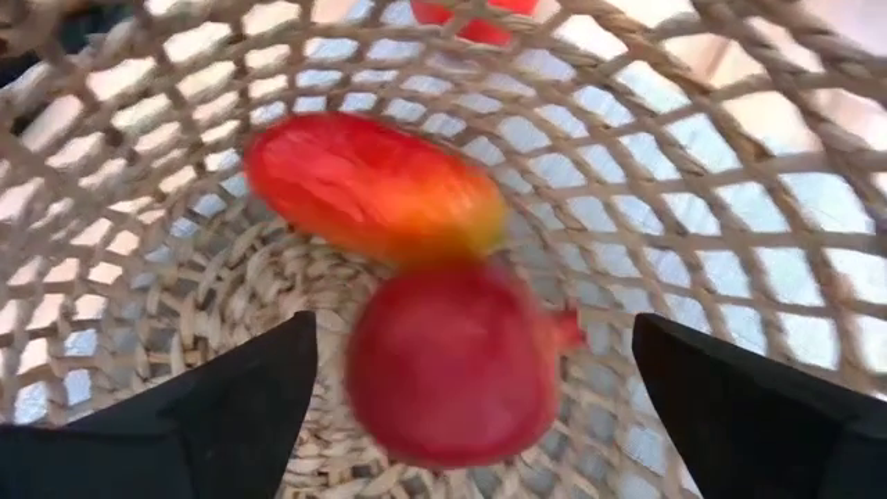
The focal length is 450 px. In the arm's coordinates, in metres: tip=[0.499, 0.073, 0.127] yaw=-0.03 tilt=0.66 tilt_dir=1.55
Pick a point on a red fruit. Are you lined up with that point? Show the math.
Red fruit: at (452, 363)
Spot straight below the gripper: (470, 351)
Offset right in the image ≈ -0.007 m
Offset up in the image ≈ -0.004 m
Image right, in the arm's axes = (cos(yaw), sin(yaw)) = (cos(-0.03), sin(-0.03)) = (1.000, -0.030)
Image up, in the arm's axes = (-sin(yaw), cos(yaw)) = (0.030, 1.000)
Move = offset right × image right + offset up × image up = -0.007 × (1.000, -0.030) + (-0.004) × (0.030, 1.000) = (-0.007, -0.004) m
New position = tip + move = (0.499, 0.073) + (-0.007, -0.004) = (0.492, 0.069) m
Distance to move = √((-0.007)² + (-0.004)²) = 0.008 m
Lined up (within 0.02 m)? 0.008 < 0.02, so yes
